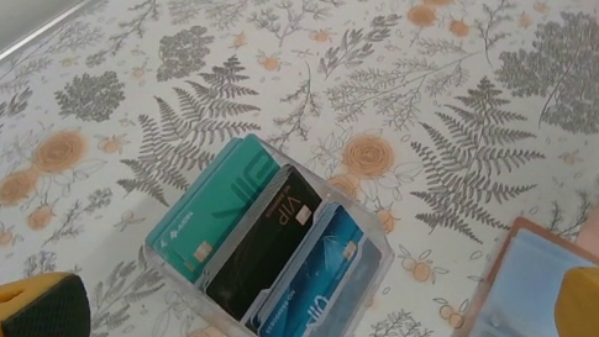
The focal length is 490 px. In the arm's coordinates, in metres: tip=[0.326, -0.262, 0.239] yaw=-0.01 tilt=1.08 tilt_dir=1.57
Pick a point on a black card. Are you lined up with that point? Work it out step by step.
Black card: at (266, 237)
Where the gripper would land if lowered vertically: below the image
Gap right in the image ≈ -0.036 m
Gap up in the image ≈ 0.089 m
Image right, in the arm's axes = (cos(yaw), sin(yaw)) = (cos(-0.01), sin(-0.01)) = (1.000, -0.010)
Image up, in the arm's axes = (-sin(yaw), cos(yaw)) = (0.010, 1.000)
Move = gap right × image right + gap up × image up = -0.036 × (1.000, -0.010) + 0.089 × (0.010, 1.000) = (-0.035, 0.089) m
Target = tip + move = (0.326, -0.262) + (-0.035, 0.089) = (0.291, -0.173) m
Length of the move = √((-0.035)² + 0.089²) = 0.096 m
Lined up (within 0.02 m)? 0.096 ≥ 0.02, so no
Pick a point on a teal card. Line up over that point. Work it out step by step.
Teal card: at (210, 206)
Where the gripper would land if lowered vertically: below the image
Gap right in the image ≈ -0.069 m
Gap up in the image ≈ 0.104 m
Image right, in the arm's axes = (cos(yaw), sin(yaw)) = (cos(-0.01), sin(-0.01)) = (1.000, -0.010)
Image up, in the arm's axes = (-sin(yaw), cos(yaw)) = (0.010, 1.000)
Move = gap right × image right + gap up × image up = -0.069 × (1.000, -0.010) + 0.104 × (0.010, 1.000) = (-0.068, 0.105) m
Target = tip + move = (0.326, -0.262) + (-0.068, 0.105) = (0.258, -0.157) m
Length of the move = √((-0.068)² + 0.105²) = 0.125 m
Already lined up (within 0.02 m)? 0.125 ≥ 0.02, so no
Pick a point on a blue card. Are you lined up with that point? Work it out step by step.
Blue card: at (321, 293)
Where the gripper would land if lowered vertically: below the image
Gap right in the image ≈ -0.003 m
Gap up in the image ≈ 0.062 m
Image right, in the arm's axes = (cos(yaw), sin(yaw)) = (cos(-0.01), sin(-0.01)) = (1.000, -0.010)
Image up, in the arm's axes = (-sin(yaw), cos(yaw)) = (0.010, 1.000)
Move = gap right × image right + gap up × image up = -0.003 × (1.000, -0.010) + 0.062 × (0.010, 1.000) = (-0.002, 0.062) m
Target = tip + move = (0.326, -0.262) + (-0.002, 0.062) = (0.324, -0.200) m
Length of the move = √((-0.002)² + 0.062²) = 0.062 m
Lined up (within 0.02 m)? 0.062 ≥ 0.02, so no
